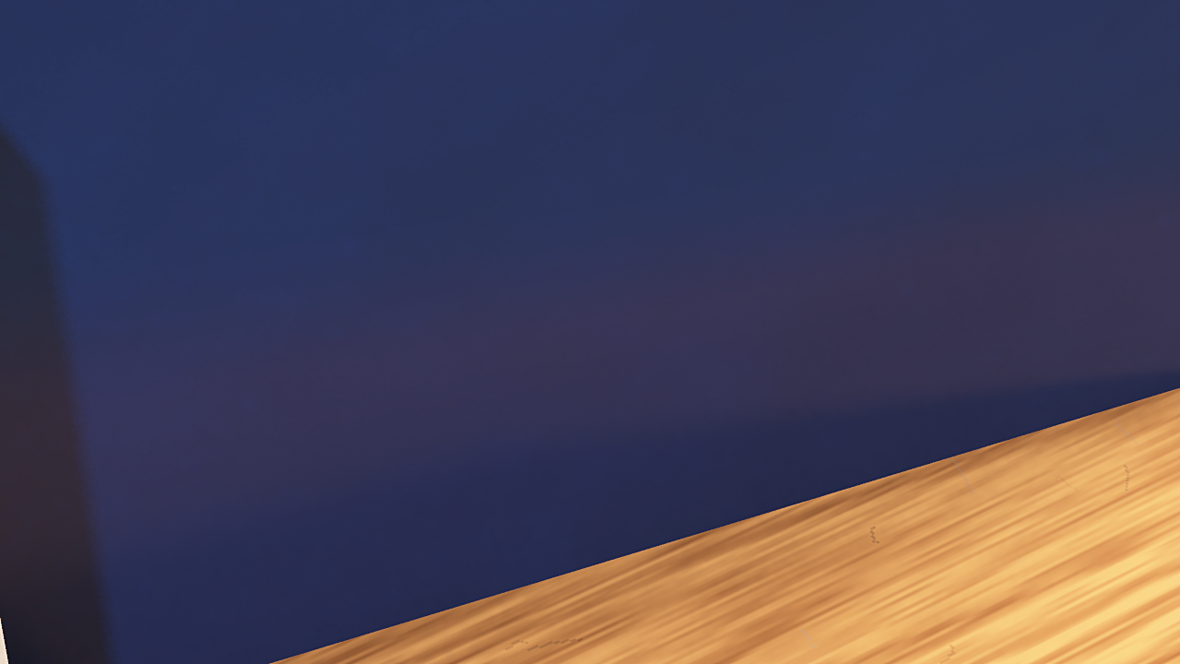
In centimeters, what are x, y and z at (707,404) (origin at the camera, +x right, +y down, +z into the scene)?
(2.6, 1.6, 61.4)

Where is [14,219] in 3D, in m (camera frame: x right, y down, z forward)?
(-0.105, -0.021, 0.499)

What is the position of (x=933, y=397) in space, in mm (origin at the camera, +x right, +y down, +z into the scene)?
(81, 15, 646)

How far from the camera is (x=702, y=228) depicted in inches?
22.64

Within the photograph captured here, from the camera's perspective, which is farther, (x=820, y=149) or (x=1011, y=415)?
(x=1011, y=415)

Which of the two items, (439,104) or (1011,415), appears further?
(1011,415)

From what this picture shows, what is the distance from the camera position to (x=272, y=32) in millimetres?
495

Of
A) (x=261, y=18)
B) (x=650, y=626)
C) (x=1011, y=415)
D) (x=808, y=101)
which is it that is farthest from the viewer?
(x=1011, y=415)

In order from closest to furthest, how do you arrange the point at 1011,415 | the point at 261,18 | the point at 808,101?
the point at 261,18 → the point at 808,101 → the point at 1011,415

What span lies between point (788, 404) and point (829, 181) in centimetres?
6.6

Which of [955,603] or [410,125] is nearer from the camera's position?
[410,125]

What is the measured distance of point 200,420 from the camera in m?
0.55

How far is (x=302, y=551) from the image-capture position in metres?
0.59

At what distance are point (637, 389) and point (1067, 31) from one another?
0.395 ft

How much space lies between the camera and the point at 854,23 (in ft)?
1.82

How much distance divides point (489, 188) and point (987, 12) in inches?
4.40

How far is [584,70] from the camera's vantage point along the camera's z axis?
20.95 inches

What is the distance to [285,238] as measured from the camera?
529 mm

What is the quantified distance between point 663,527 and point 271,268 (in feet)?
0.47

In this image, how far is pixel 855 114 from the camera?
1.874ft

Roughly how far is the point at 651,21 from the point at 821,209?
7.5 cm

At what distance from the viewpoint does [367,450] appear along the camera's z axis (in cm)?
57.8
